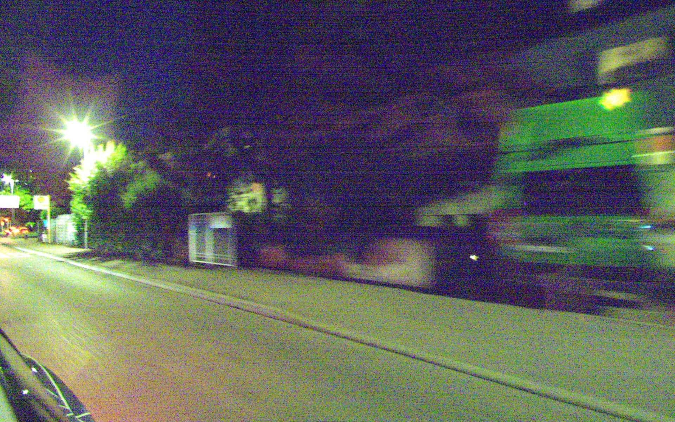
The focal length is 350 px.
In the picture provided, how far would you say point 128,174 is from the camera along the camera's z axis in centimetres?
1808

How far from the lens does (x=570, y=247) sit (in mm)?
5078

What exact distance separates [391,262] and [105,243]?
51.1ft

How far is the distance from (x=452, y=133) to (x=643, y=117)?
246 centimetres

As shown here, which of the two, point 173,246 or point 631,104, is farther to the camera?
point 173,246

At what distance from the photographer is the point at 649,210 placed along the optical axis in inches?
183

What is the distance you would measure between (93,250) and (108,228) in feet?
8.98

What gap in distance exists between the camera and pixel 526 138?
18.2 feet

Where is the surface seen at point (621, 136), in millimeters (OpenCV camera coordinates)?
(3984, -979, 4837)

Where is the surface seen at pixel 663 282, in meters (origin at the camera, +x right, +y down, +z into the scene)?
(4.27, 0.91, 4.52)

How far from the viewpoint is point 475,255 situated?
28.3 ft

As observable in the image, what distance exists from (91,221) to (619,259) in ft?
67.9

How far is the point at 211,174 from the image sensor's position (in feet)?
36.2

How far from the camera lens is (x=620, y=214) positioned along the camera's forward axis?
4804 millimetres

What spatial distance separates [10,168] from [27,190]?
404cm

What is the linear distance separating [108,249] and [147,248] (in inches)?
193

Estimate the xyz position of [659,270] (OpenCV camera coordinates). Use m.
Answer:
(4.27, 0.77, 4.57)

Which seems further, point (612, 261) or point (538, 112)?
point (538, 112)

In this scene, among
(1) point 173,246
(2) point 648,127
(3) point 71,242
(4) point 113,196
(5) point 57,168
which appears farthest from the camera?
(5) point 57,168

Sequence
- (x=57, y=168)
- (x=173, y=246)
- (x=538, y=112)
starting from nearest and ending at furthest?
1. (x=538, y=112)
2. (x=173, y=246)
3. (x=57, y=168)

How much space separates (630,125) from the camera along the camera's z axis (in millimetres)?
4852

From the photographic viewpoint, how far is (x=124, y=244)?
15144 mm
